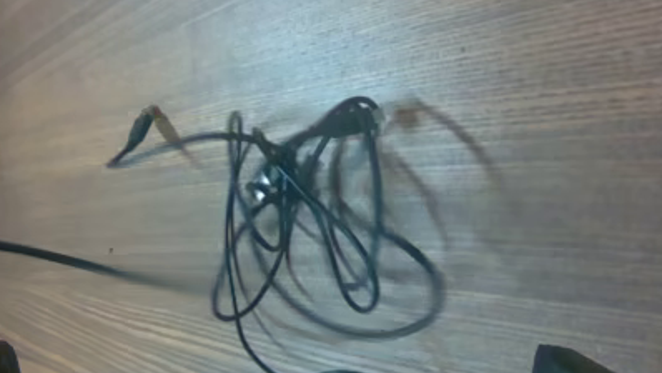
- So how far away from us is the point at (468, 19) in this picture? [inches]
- About 10.5 in
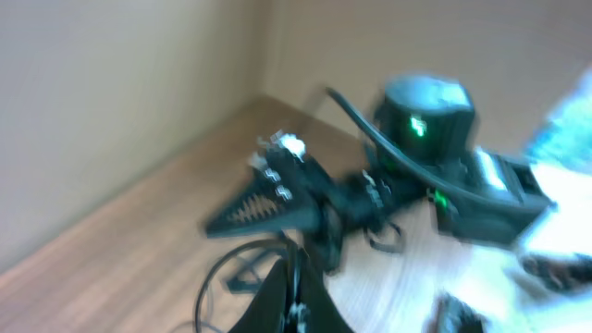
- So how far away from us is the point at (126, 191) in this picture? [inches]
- About 27.3 in
